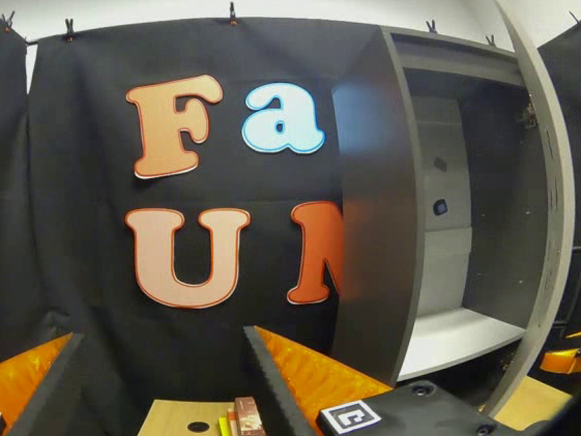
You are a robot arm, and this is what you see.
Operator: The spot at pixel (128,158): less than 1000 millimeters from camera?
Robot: yes
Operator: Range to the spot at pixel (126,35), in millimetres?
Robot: The camera is 817 millimeters from the spot at pixel (126,35).
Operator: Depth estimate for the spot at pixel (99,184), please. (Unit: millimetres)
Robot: Estimated at 809 millimeters.
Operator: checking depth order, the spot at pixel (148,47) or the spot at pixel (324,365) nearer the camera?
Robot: The spot at pixel (324,365) is nearer the lens.
